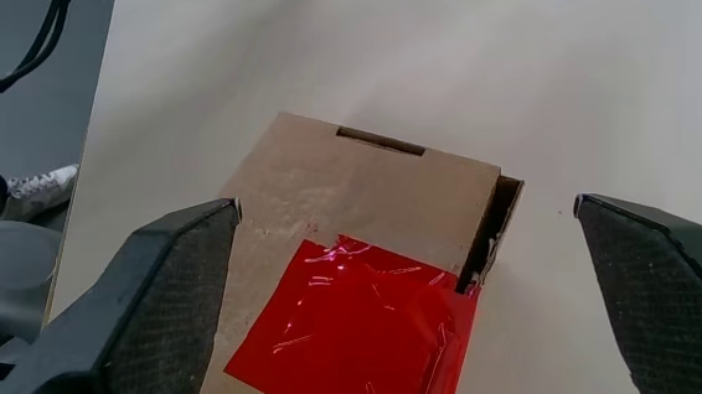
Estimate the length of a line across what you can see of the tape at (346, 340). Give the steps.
Physical size ≈ 5.5 cm
Edges: (264, 311), (457, 380)
Size in pixels = √((457 - 264)² + (380 - 311)²) = 205 px
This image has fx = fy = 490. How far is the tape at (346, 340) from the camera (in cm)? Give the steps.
Distance = focal length × physical size / size in pixels = 490 × 5.5 / 205 = 13.1 cm
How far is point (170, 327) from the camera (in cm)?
7.0
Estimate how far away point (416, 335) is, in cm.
12.6
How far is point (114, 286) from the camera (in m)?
0.064
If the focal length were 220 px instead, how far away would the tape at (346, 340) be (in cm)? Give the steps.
Distance = focal length × physical size / size in pixels = 220 × 5.5 / 205 = 5.9 cm
